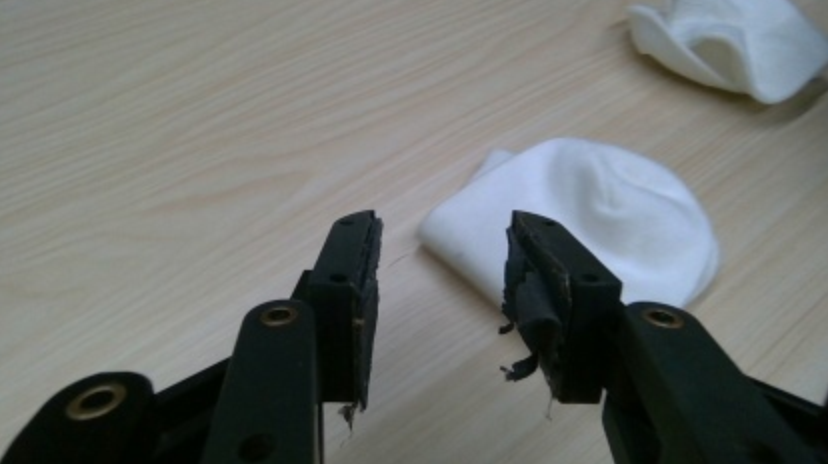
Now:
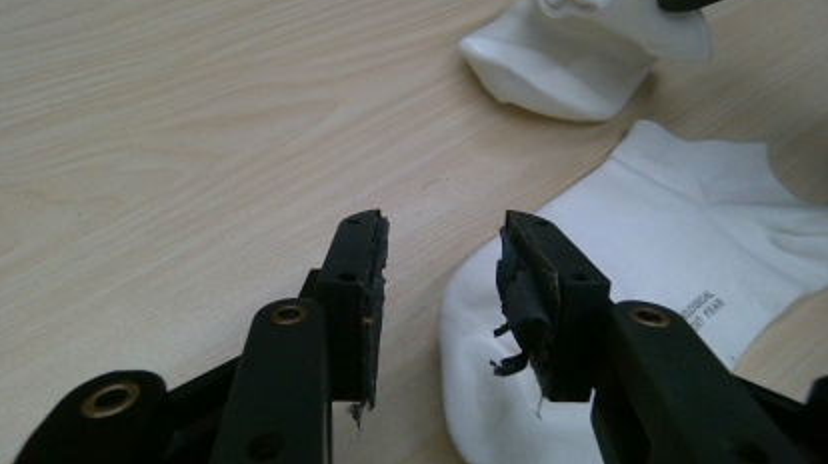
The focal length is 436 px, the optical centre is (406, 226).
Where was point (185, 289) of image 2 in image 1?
hidden
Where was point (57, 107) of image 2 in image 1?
[43, 194]
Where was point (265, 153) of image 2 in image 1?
[233, 233]
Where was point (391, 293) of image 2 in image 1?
hidden
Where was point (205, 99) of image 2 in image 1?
[181, 177]
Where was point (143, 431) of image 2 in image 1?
on the gripper
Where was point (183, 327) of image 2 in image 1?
hidden
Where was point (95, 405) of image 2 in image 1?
on the gripper
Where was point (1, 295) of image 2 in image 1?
out of view
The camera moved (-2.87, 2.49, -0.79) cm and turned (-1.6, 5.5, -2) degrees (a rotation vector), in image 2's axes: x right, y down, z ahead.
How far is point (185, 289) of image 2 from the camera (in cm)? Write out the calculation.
Match in image 1: hidden, so can't triangulate
Estimated depth ≈ 14.1 cm
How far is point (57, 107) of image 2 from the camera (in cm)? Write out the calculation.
Match in image 1: (43, 194)
Lens distortion: small
Without the rotation = (43, 194) rotated by (1.6, -5.5, 2) degrees = (-34, 164)
Disparity in x = -34 - 57 = -91 px
Pixels from centre = -34 - 406 = -440 px
Depth = (focal length * move right - pixels from centre * move ahead) / disparity = (436 * (-2.87) - (-440) * (-0.79)) / (-91) = (-1251.32 - 347.6) / (-91) = -1598.92 / (-91) = 17.6 cm
